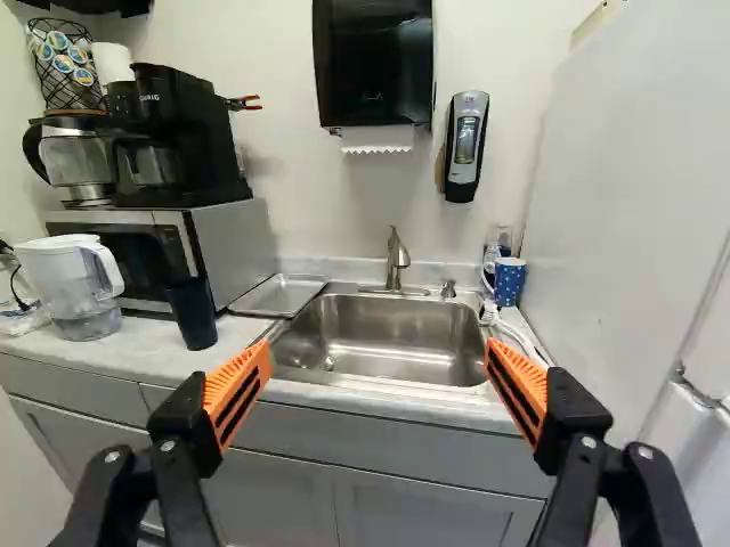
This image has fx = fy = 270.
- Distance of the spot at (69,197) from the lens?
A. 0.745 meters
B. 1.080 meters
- A. 0.745 meters
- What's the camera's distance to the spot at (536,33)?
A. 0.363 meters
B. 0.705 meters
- B. 0.705 meters
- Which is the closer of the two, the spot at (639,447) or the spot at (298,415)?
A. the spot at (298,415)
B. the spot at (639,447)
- B. the spot at (639,447)
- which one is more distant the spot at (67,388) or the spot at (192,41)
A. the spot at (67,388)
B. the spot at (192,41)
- B. the spot at (192,41)
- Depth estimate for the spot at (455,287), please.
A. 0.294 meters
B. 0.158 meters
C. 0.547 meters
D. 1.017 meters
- D. 1.017 meters
